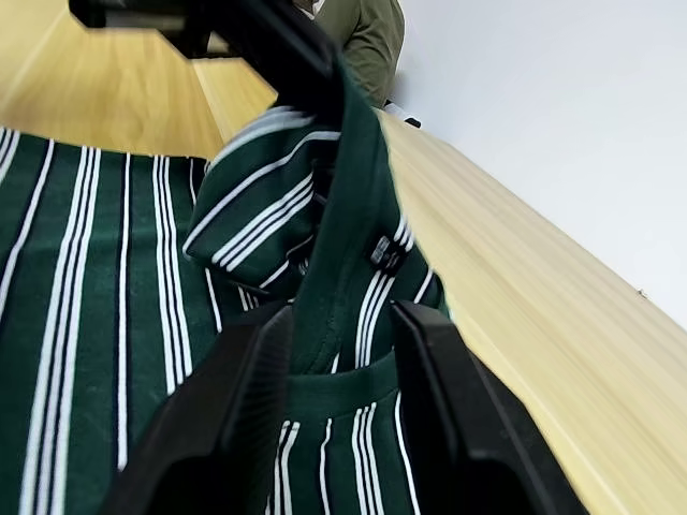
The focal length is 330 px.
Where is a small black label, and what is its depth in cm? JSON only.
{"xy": [388, 254], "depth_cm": 14.7}
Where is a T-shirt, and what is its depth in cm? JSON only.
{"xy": [111, 317], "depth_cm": 13.1}
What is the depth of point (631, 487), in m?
0.193
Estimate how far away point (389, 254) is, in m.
0.147
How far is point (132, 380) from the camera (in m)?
0.117
